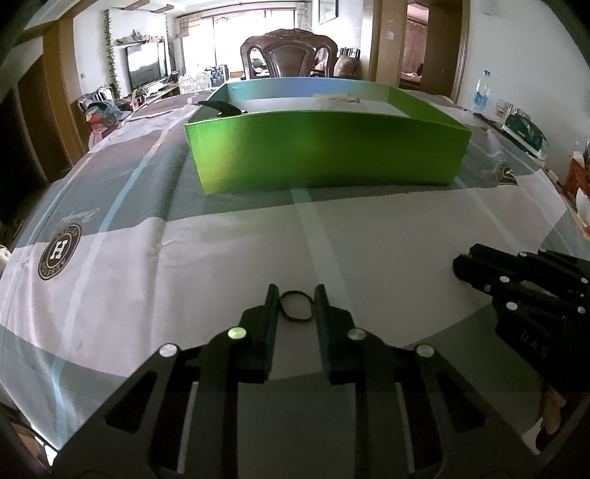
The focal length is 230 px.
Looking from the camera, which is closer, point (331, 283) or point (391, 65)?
point (331, 283)

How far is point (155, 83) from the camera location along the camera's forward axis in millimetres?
3109

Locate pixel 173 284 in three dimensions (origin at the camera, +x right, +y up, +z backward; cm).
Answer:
(-8.2, -3.5, -13.5)

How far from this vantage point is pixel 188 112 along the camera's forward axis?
413mm

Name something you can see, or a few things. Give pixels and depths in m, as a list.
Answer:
- green box (325, 147): 0.177 m

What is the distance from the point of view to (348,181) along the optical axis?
8.11 inches

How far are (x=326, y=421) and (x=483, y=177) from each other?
0.368 meters

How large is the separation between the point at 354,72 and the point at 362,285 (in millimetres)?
2796

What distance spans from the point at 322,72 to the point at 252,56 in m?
2.190

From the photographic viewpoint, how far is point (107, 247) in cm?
15.5

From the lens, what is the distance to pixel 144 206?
0.626 ft

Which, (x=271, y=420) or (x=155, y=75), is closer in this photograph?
(x=271, y=420)

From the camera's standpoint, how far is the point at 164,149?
0.279 metres

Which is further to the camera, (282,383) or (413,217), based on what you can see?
(413,217)

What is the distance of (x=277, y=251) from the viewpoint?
15.7cm

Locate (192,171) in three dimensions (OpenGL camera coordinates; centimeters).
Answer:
(-11.7, 7.1, -23.4)

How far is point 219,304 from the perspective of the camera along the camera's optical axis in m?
0.128

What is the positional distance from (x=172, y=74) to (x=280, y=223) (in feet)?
19.043
